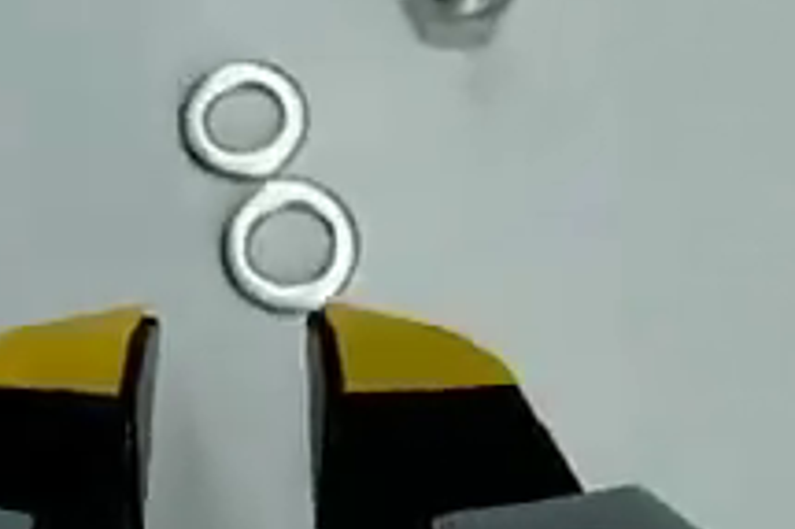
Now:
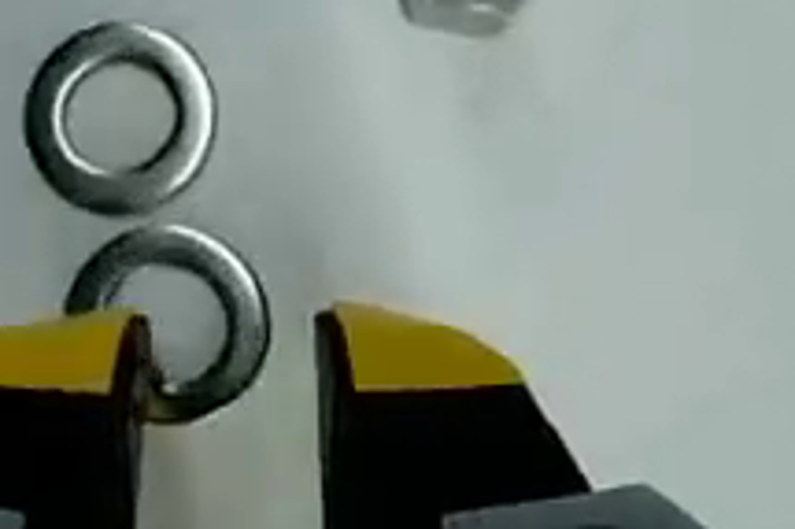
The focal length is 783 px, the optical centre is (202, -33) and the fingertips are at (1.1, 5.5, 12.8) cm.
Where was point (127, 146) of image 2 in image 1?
[253, 138]
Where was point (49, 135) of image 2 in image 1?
[196, 137]
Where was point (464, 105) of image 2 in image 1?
[457, 103]
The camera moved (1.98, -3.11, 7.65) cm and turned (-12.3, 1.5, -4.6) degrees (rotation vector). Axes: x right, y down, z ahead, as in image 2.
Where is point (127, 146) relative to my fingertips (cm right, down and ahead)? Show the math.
Same point in image 1: (253, 138)
Lens distortion: small
With the camera's turn undone = (253, 138) rotated by (12.3, -1.5, 4.6) degrees = (225, -30)
Shift in y = -30 − 146 = -176 px
Pixels from centre = -30 − (-33) = 3 px
Depth = (focal length × move down − pixels from centre × move ahead) / shift = (783 × (-3.11) − 3 × 7.65) / (-176) = (-2435.13 − 22.95) / (-176) = -2458.08 / (-176) = 14.0 cm
Right of the camera = (x − centre x) × depth / focal length = (127 − 202) × 14.0 / 783 = -1.3 cm
Down from the camera = (y − centre y) × depth / focal length = (146 − (-33)) × 14.0 / 783 = 3.2 cm
From the fingertips = (right, down, depth) − fingertips = (-1.3, 3.2, 14.0) − (1.1, 5.5, 12.8) = (-2.4, -2.3, 1.2) cm
Between the fingers? no
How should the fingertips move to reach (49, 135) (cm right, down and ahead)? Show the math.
Same point in image 1: (196, 137)
Lens distortion: small
With the camera's turn undone = (196, 137) rotated by (12.3, -1.5, 4.6) degrees = (169, -35)
Shift in y = -35 − 135 = -170 px
Pixels from centre = -35 − (-33) = -2 px
Depth = (focal length × move down − pixels from centre × move ahead) / shift = (783 × (-3.11) − (-2) × 7.65) / (-170) = (-2435.13 − (-15.3)) / (-170) = -2419.83 / (-170) = 14.2 cm
Right of the camera = (x − centre x) × depth / focal length = (49 − 202) × 14.2 / 783 = -2.8 cm
Down from the camera = (y − centre y) × depth / focal length = (135 − (-33)) × 14.2 / 783 = 3.0 cm
From the fingertips = (right, down, depth) − fingertips = (-2.8, 3.0, 14.2) − (1.1, 5.5, 12.8) = (-3.9, -2.5, 1.4) cm
Between the fingers? no
